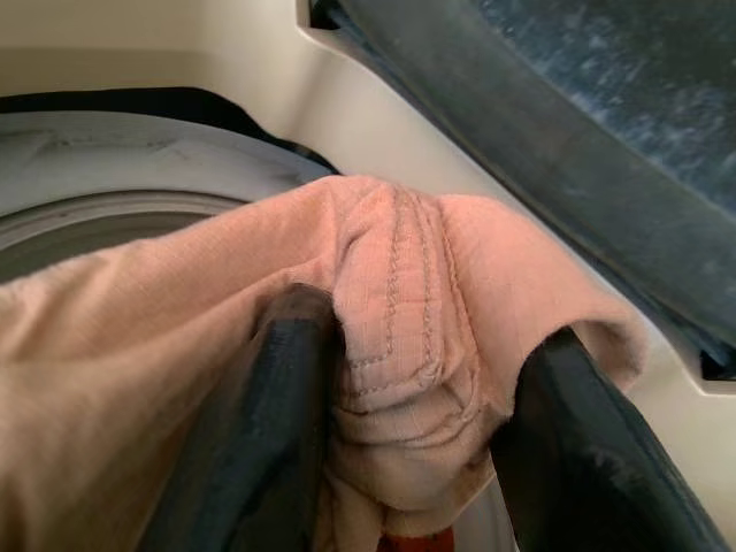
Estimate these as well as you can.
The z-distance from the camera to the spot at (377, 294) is 7.6 centimeters.
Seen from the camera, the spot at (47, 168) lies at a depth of 24.4 centimeters.
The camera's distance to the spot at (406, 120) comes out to 26.9 centimeters.
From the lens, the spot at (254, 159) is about 32.0 centimeters away.
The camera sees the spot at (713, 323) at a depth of 21.9 centimeters.
